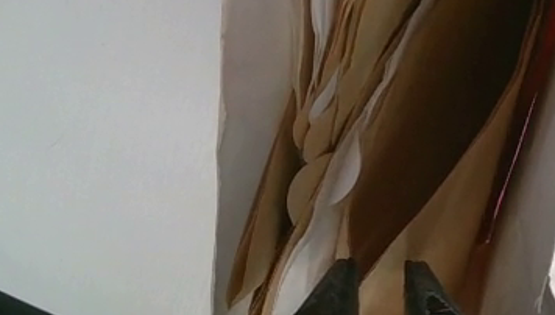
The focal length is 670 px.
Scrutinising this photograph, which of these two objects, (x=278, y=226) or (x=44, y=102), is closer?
(x=278, y=226)

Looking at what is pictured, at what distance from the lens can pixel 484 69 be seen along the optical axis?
0.17 m

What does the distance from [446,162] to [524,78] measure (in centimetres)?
3.4

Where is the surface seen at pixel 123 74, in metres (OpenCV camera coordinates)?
(-0.058, -0.032, 0.275)

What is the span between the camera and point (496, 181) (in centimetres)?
17.0

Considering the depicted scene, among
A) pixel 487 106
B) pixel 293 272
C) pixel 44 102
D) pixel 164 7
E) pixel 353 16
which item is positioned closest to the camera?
pixel 353 16

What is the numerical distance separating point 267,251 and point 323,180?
1.9 cm

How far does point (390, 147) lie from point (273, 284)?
0.04 meters

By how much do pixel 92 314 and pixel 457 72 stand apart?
235mm

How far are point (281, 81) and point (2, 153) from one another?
220 millimetres

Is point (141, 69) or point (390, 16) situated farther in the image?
point (141, 69)

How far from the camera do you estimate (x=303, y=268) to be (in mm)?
144

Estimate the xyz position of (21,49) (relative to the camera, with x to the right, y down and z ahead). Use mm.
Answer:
(-100, -42, 287)

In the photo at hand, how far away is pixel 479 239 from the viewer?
170 millimetres

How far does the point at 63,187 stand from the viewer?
0.31 m

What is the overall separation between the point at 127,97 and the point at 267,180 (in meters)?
0.16

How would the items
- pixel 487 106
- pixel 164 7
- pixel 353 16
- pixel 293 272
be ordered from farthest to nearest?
pixel 164 7
pixel 487 106
pixel 293 272
pixel 353 16

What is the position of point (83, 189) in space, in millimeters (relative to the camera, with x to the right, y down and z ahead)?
(-81, 14, 304)

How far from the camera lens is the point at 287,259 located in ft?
0.47

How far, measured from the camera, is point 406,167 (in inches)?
6.03

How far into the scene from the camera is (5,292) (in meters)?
0.34

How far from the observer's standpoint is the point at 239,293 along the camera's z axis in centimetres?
14.0

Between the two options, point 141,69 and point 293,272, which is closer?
point 293,272
